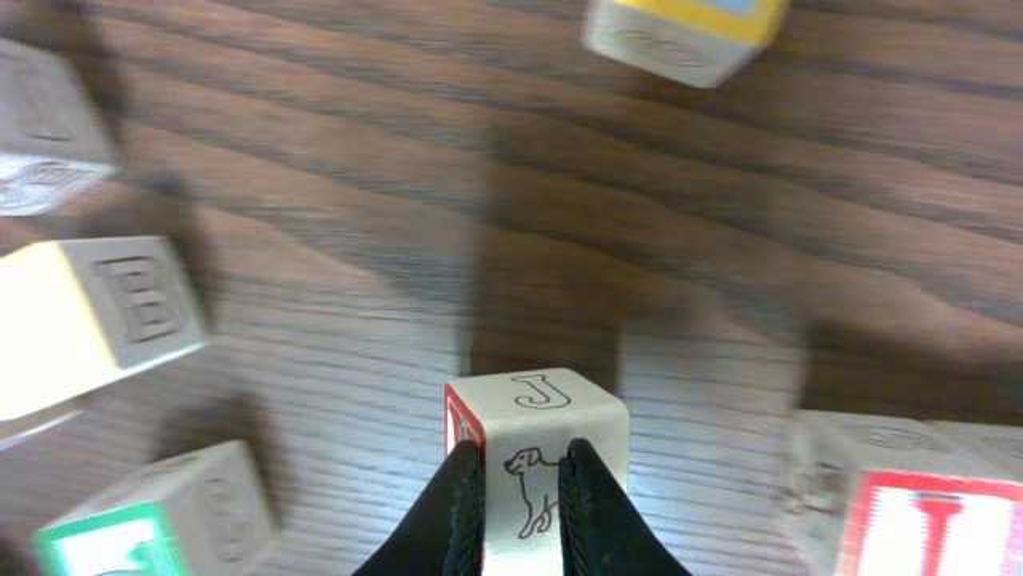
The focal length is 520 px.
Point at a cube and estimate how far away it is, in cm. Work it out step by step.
Position in the image: (58, 157)
Edges: (58, 58), (58, 203)
Size in pixels = 203 - 58 = 145 px
True size ≈ 3.4 cm
Distance from the camera = focal length · true size / size in pixels = 520 · 3.4 / 145 = 12.2 cm
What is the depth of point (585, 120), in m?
0.118
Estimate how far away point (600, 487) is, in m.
0.077
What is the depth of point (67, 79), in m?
0.124
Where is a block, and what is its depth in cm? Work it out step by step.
Position in the image: (98, 301)
Edges: (52, 242), (106, 382)
Size in pixels = √((106 - 52)² + (382 - 242)²) = 150 px
True size ≈ 3.0 cm
Distance from the camera = focal length · true size / size in pixels = 520 · 3.0 / 150 = 10.4 cm
